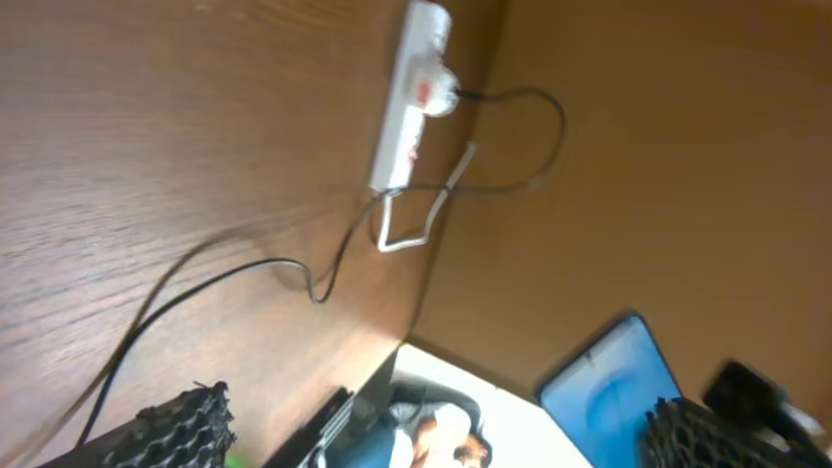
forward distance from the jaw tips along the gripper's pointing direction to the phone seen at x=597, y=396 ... 14 centimetres
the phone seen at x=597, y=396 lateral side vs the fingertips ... right
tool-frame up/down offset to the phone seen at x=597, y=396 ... down: 12 centimetres
